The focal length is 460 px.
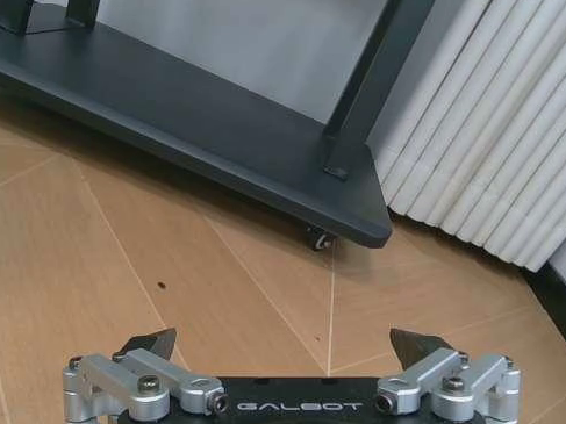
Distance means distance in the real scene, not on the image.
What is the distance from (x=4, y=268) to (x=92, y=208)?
145mm

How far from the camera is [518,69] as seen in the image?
30.08 inches

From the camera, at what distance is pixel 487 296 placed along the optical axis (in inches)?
31.25

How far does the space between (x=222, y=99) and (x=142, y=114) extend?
23.7cm

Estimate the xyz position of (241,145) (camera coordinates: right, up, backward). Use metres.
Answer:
(-0.060, 0.093, -0.649)

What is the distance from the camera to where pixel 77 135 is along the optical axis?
0.658m

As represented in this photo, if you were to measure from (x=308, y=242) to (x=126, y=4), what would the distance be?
2.129ft

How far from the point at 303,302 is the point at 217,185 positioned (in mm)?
259

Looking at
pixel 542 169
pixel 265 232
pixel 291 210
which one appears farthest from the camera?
pixel 542 169

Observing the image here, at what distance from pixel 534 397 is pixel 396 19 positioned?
53.2 cm

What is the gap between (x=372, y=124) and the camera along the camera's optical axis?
0.672 metres

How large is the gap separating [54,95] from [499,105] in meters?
0.687

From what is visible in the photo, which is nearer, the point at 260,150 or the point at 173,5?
the point at 260,150

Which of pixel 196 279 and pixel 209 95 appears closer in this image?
pixel 196 279

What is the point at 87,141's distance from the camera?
0.658 m

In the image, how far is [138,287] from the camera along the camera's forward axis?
445mm

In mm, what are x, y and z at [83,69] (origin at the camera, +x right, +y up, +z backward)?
(-287, 205, -648)

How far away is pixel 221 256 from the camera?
553 millimetres

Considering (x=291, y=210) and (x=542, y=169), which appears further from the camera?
(x=542, y=169)

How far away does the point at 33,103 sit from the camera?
2.243ft

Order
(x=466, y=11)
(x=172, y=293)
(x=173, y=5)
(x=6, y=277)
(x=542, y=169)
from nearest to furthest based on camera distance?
(x=6, y=277)
(x=172, y=293)
(x=466, y=11)
(x=542, y=169)
(x=173, y=5)

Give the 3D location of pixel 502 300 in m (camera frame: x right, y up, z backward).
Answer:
(0.384, -0.156, -0.807)

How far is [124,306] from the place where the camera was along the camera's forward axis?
414mm
